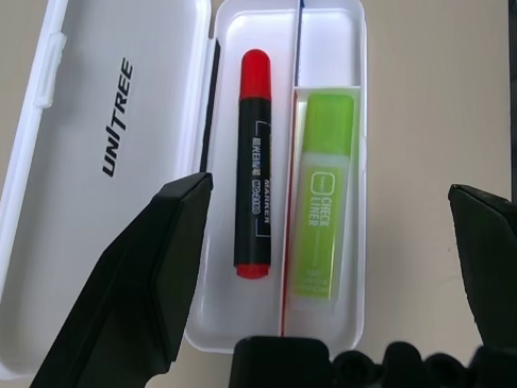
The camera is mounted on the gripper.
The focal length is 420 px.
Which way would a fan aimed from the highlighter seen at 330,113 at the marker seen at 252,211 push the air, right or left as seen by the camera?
left
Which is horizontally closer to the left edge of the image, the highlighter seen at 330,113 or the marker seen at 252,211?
the marker
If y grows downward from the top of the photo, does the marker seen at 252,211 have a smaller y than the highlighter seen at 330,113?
no
